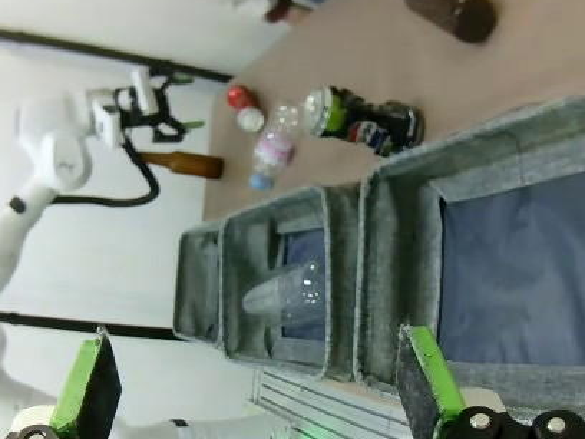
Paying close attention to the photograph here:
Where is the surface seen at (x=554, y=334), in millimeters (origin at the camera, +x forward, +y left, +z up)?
(384, -216, -95)

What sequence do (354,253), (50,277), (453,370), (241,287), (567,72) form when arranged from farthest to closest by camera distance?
(50,277) → (241,287) → (354,253) → (453,370) → (567,72)

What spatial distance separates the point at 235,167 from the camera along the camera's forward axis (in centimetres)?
109.1

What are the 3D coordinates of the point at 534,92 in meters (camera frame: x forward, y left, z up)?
(0.441, -0.227, 0.115)

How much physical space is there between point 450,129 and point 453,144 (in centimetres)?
11.4

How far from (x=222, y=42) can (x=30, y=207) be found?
4.164 feet

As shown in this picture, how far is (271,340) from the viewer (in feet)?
2.616

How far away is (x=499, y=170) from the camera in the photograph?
1.499 ft

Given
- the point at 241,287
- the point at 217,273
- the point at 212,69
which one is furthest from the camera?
the point at 212,69

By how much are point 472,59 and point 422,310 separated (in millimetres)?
267

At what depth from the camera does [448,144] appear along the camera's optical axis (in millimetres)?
437

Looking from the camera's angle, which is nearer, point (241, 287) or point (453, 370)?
point (453, 370)

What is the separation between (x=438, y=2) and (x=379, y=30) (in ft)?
0.592

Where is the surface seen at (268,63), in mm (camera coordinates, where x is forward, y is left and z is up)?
(998, 44, 307)

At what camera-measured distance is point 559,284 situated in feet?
1.274

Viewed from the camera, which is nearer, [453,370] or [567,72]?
[567,72]

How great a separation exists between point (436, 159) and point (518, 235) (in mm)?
104

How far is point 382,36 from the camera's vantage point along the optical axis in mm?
668

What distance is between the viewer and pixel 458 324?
485 mm

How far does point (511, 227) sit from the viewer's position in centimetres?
44.4

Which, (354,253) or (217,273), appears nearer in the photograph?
(354,253)

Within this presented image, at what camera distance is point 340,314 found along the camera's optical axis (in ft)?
1.790

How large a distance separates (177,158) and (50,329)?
714mm
